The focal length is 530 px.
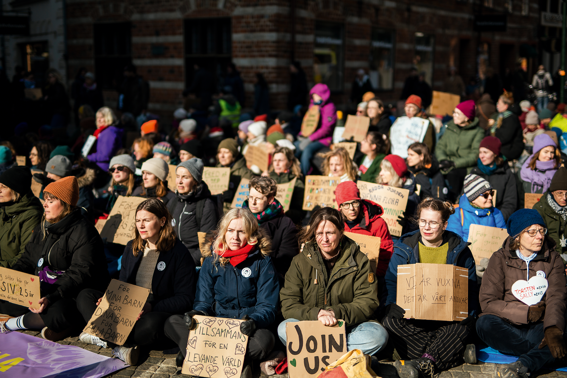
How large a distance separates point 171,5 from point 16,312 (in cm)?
1153

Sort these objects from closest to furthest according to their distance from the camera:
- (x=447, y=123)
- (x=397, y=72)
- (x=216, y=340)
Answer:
(x=216, y=340) < (x=447, y=123) < (x=397, y=72)

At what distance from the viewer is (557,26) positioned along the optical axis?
16047 millimetres

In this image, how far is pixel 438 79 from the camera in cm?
2028

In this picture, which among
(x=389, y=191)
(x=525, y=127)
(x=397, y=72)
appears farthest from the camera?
(x=397, y=72)

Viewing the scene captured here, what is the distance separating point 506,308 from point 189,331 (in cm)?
244

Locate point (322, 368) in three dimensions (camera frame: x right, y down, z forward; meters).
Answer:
(0.27, 1.27, 3.72)

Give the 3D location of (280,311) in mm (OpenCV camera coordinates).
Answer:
(-21, 978, 4246)

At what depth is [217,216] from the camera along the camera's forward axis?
5348 millimetres

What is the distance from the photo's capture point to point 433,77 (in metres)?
20.0

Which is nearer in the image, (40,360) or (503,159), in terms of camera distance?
(40,360)

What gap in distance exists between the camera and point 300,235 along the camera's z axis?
4605 millimetres

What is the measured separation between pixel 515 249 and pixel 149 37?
1325 cm

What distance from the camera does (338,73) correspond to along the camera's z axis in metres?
15.5

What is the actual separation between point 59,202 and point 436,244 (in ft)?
10.4

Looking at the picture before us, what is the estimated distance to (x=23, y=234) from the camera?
4.98m

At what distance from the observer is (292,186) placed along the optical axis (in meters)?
6.43

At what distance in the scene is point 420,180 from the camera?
6086 mm

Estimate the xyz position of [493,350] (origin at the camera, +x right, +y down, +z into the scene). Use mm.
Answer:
(1690, 1301, 4258)

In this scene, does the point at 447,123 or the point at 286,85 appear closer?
the point at 447,123

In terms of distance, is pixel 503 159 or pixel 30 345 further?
pixel 503 159

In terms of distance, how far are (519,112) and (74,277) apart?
865cm

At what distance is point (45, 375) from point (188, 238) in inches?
74.9
